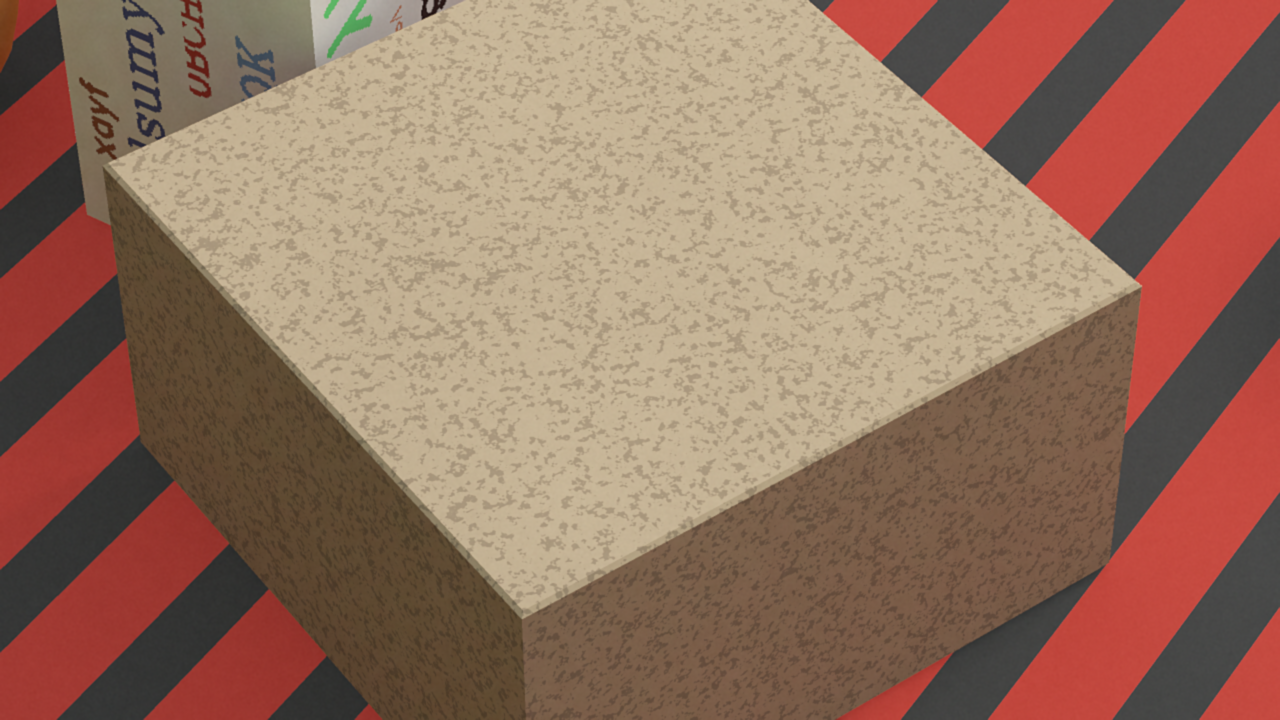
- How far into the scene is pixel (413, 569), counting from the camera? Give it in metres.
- 0.64 m.
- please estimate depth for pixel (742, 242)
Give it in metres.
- 0.67 m.
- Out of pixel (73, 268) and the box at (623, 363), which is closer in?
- The box at (623, 363).
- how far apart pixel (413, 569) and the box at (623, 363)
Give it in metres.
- 0.05 m.
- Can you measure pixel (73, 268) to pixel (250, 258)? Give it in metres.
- 0.11 m.
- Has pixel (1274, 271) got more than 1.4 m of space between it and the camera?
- No.
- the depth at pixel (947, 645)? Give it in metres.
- 0.70 m.
